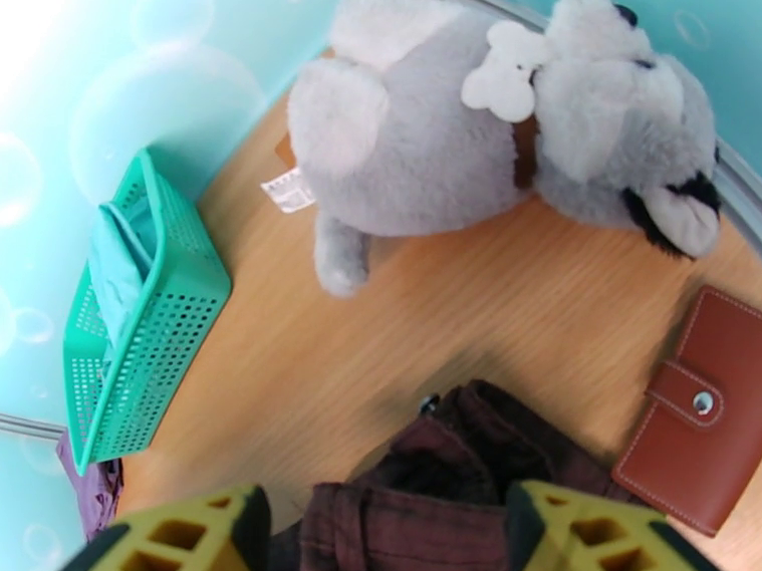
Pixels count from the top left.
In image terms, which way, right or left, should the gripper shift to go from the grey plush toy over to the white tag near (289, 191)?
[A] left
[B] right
[A] left
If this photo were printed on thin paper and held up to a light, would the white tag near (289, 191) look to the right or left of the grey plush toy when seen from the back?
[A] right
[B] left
[A] right
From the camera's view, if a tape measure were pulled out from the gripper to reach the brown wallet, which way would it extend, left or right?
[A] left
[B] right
[B] right
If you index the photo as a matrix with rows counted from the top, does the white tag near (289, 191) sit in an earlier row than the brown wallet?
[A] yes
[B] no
[A] yes
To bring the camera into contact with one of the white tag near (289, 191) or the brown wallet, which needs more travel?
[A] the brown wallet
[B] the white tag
[B] the white tag
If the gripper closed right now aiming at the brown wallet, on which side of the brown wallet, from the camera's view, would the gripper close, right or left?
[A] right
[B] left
[B] left
